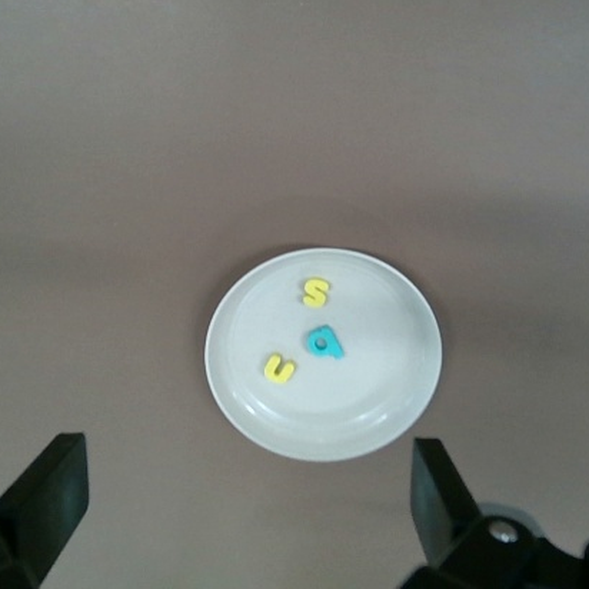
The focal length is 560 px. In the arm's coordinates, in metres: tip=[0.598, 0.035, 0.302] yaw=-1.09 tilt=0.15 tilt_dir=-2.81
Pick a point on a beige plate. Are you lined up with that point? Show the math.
Beige plate: at (395, 375)
Spot straight below the gripper: (282, 225)
Gap right in the image ≈ 0.098 m
Gap up in the image ≈ -0.135 m
Image right, in the arm's axes = (cos(yaw), sin(yaw)) = (cos(-1.09), sin(-1.09)) = (0.462, -0.887)
Image up, in the arm's axes = (-sin(yaw), cos(yaw)) = (0.887, 0.462)
Move = gap right × image right + gap up × image up = 0.098 × (0.462, -0.887) + (-0.135) × (0.887, 0.462) = (-0.074, -0.149) m
New position = tip + move = (0.598, 0.035) + (-0.074, -0.149) = (0.524, -0.114) m
Distance to move = √((-0.074)² + (-0.149)²) = 0.166 m
Lined up (within 0.02 m)? 0.166 ≥ 0.02, so no
